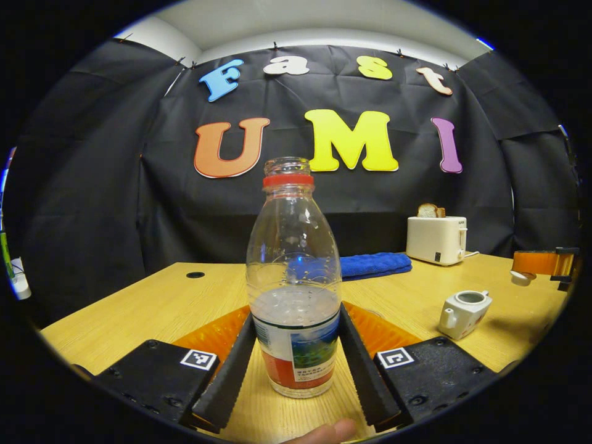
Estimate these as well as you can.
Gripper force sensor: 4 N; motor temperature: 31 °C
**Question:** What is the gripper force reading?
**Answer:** 4 N

**Question:** The spot at pixel (252, 220): how much farther than the spot at pixel (401, 309)? Roughly is fine.
**Answer:** 0.39 m.

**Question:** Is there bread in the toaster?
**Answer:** Yes, bread is sticking out of the top of the toaster.

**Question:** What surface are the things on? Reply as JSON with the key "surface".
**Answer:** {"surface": "light wooden table"}

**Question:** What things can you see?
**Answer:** I can see a clear bottle, a toaster, a blue cloth, a small white pot-like item, and colourful letters on a dark backdrop.

